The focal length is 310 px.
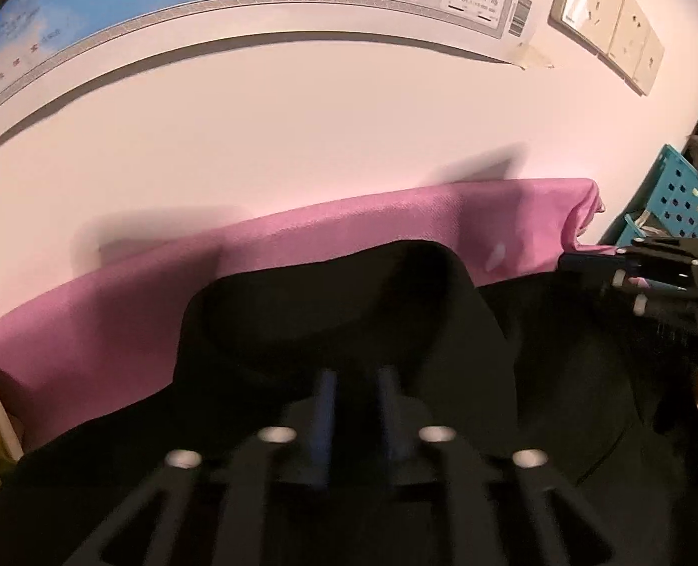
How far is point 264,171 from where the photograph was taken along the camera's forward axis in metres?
0.150

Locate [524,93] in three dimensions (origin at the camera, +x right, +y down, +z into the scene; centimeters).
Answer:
(12.3, -13.7, 16.2)

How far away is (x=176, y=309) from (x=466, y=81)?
216 mm

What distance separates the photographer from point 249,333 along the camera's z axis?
140 mm

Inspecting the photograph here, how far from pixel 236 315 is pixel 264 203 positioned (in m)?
0.065

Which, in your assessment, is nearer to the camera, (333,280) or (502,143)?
(333,280)

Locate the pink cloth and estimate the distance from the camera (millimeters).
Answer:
[103, 326], 138 millimeters

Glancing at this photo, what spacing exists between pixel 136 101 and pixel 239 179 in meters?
0.070

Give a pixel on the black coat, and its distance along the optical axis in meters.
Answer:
(329, 306), 0.154 meters

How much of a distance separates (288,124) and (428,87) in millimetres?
80

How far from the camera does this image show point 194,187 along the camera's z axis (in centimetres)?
13.8

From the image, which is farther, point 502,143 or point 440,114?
point 502,143

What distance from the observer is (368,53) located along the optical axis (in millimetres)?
117

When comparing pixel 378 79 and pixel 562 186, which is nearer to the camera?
pixel 378 79

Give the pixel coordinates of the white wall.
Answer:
(303,131)

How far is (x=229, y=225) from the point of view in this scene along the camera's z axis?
160 millimetres

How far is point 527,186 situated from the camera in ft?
0.745

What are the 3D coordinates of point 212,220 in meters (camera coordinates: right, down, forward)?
(-0.076, -0.036, 0.157)

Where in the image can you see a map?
(103,17)

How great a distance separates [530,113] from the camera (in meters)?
0.178

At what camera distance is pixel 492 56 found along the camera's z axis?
0.133m
